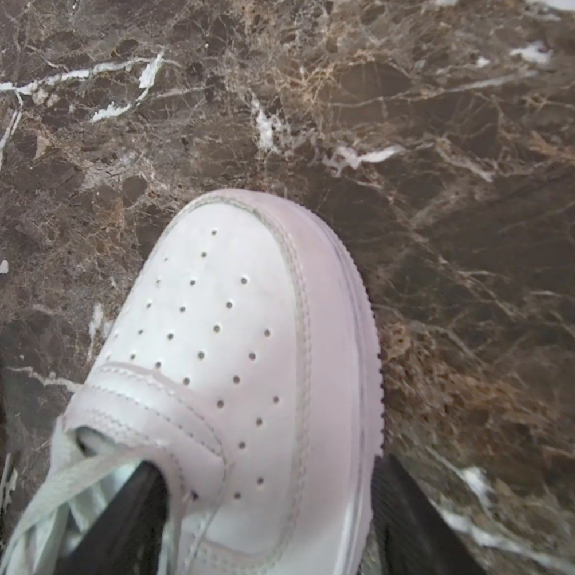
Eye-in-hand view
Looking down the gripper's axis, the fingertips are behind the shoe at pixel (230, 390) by 0.017 m.
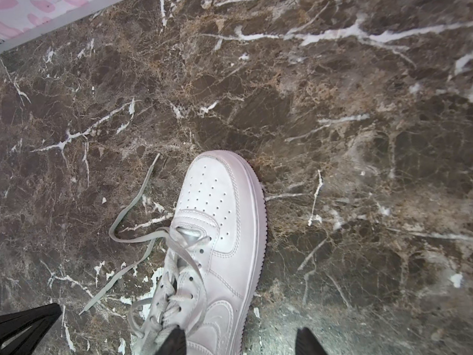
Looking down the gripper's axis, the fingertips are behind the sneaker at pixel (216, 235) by 0.130 m.
